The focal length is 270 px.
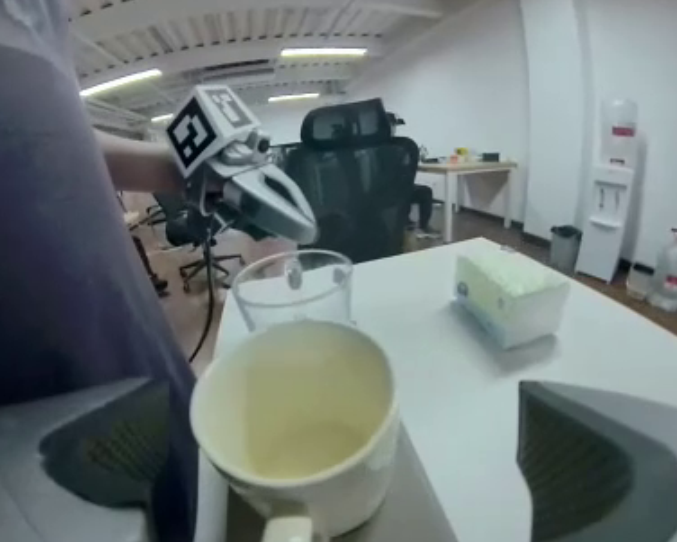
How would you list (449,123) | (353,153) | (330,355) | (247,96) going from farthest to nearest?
(247,96), (449,123), (353,153), (330,355)

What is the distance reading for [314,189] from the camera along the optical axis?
1021 millimetres

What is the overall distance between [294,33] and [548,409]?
5269 mm

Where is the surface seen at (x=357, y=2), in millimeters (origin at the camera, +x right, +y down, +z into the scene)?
(224, -3107, 2314)

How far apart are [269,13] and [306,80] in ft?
6.250

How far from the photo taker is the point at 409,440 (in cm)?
16.3

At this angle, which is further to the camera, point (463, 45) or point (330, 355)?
point (463, 45)

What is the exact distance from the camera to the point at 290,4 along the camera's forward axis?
2221mm

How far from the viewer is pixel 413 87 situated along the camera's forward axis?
3.592 metres

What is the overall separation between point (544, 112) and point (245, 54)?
4.354 m

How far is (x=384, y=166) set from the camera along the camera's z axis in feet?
3.081

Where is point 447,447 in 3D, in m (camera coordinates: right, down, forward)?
(0.097, 0.160, 0.213)

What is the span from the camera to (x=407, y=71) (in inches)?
140.78

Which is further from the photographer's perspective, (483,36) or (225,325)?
(483,36)

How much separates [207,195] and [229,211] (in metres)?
0.032

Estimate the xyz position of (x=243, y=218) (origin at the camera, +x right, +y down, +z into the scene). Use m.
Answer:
(-0.108, -0.059, 0.295)

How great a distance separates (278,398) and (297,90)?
5959 mm

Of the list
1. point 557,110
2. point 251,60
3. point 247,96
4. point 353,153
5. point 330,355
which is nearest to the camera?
point 330,355

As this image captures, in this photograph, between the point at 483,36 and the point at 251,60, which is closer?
the point at 483,36

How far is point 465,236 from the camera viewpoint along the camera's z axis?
279.6 centimetres

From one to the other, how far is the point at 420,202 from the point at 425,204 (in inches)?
2.51

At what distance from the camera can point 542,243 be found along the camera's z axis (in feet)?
7.474

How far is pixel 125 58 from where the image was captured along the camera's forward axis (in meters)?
2.860
